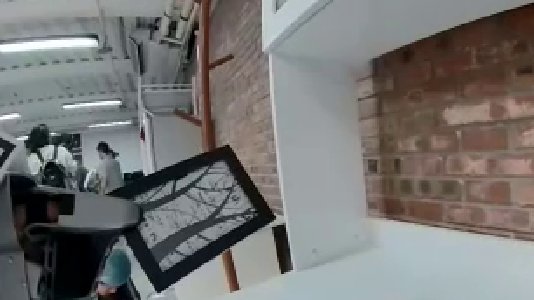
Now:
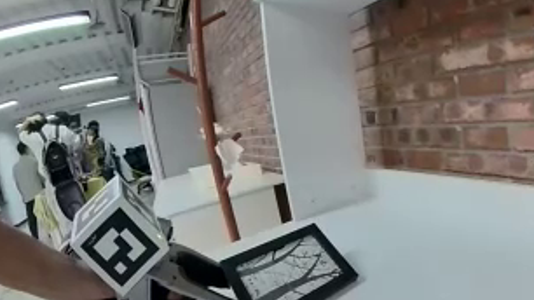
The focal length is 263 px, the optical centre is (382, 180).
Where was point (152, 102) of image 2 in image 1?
[154, 131]
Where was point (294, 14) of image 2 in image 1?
[301, 65]
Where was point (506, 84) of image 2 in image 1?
[508, 141]
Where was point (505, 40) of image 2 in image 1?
[507, 99]
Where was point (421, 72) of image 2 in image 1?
[424, 125]
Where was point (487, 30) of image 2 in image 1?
[490, 87]
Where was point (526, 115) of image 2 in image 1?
[527, 172]
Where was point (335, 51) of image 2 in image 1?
[340, 100]
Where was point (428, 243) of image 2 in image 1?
out of view
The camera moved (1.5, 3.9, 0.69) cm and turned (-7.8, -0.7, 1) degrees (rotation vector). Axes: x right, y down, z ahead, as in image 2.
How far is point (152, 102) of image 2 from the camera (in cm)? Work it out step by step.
Same point in image 1: (154, 131)
Lens distortion: too large to triangulate
Depth ≈ 178.0 cm
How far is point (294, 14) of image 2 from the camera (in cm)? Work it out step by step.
Same point in image 1: (301, 65)
Lens distortion: too large to triangulate
Depth ≈ 53.4 cm
